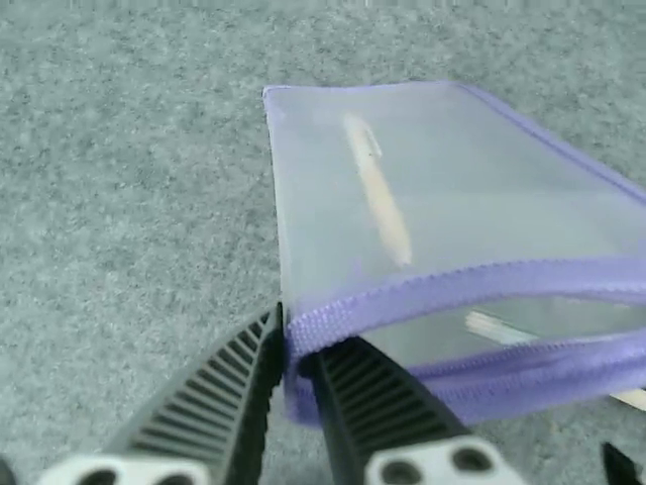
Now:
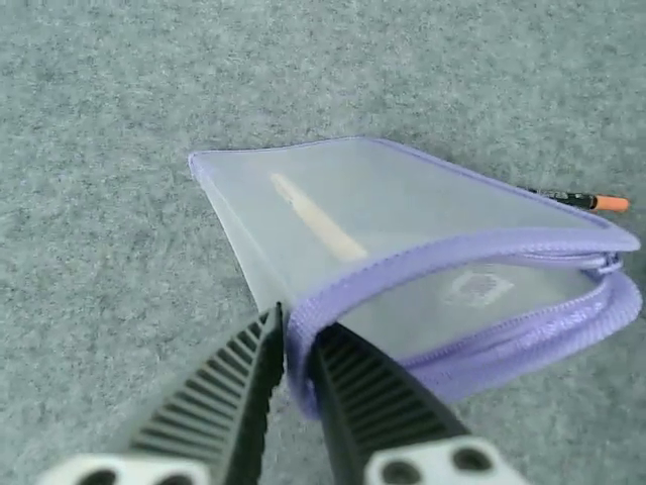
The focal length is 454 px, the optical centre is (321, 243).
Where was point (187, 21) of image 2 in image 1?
out of view
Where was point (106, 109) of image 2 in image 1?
[300, 26]
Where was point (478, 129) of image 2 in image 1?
out of view
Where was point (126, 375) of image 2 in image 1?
[253, 291]
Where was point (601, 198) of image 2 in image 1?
out of view
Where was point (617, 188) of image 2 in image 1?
out of view
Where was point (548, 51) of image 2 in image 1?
out of view
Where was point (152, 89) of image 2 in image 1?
[350, 18]
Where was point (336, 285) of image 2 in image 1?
moved
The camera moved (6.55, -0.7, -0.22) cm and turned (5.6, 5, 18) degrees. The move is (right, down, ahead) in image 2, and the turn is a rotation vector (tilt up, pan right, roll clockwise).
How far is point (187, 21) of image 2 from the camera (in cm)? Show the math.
Match in image 1: out of view, so can't triangulate
Estimated depth ≈ 32.4 cm
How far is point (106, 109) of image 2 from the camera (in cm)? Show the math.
Match in image 1: (300, 26)
Lens distortion: small
With the camera's turn undone = (300, 26) rotated by (-5.6, -5, -18) degrees = (204, 98)
Disparity in x = 204 - 106 = 98 px
Pixels from centre = 204 - 321 = -117 px
Depth = (focal length * move right - pixels from centre * move ahead) / disparity = (454 * 6.55 - (-117) * (-0.22)) / 98 = (2973.7 - 25.74) / 98 = 2947.96 / 98 = 30.1 cm
